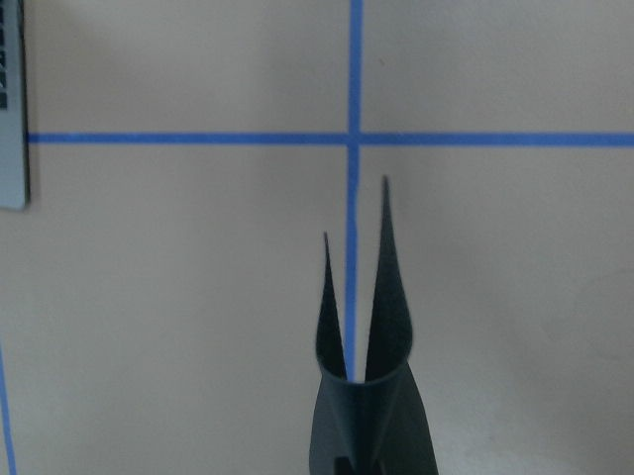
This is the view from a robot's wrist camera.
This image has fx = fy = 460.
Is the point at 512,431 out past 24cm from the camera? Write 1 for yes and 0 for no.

1

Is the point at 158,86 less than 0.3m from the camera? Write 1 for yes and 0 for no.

0

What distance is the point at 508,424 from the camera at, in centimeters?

Around 38.0cm.

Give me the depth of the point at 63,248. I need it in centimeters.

Estimated at 44.1cm.

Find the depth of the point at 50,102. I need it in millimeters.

About 419mm.

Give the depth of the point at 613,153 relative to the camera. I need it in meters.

That's 0.336m.

